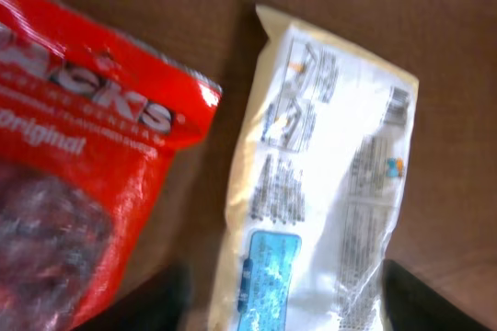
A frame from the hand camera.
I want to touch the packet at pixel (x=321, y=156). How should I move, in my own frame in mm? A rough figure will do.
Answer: right by 22, up by 1 and forward by 94
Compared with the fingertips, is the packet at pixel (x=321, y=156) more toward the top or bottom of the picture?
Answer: top
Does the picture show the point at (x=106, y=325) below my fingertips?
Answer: yes
